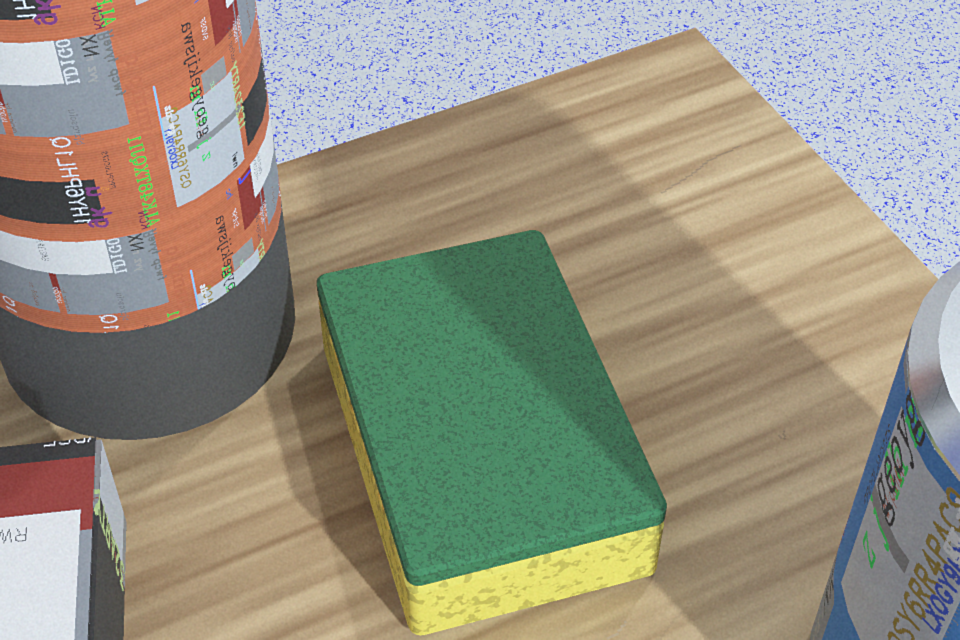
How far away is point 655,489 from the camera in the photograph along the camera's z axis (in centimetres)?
32.8

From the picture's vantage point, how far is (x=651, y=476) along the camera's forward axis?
0.330 meters

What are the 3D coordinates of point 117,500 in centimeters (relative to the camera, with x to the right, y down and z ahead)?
(-8.2, 4.1, 34.4)

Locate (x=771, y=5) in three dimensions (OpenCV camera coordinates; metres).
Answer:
(0.391, -0.422, 2.037)

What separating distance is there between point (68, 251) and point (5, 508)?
0.055 meters

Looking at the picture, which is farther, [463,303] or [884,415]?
[463,303]

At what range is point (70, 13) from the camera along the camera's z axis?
10.88 inches

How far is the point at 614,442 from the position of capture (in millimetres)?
336

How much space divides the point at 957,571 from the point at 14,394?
9.31 inches

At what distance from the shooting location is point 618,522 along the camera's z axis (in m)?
0.323

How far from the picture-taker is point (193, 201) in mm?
322

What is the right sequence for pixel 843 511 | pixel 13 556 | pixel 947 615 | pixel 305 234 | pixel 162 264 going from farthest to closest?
pixel 305 234 > pixel 843 511 > pixel 162 264 > pixel 13 556 > pixel 947 615

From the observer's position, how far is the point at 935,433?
23.9 cm

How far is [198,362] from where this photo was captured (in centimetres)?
35.7

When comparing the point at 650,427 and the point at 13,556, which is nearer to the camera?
the point at 13,556

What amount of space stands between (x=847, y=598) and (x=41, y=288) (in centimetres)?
18.1

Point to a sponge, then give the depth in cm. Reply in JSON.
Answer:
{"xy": [487, 431], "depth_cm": 33.8}

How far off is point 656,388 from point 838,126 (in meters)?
1.567
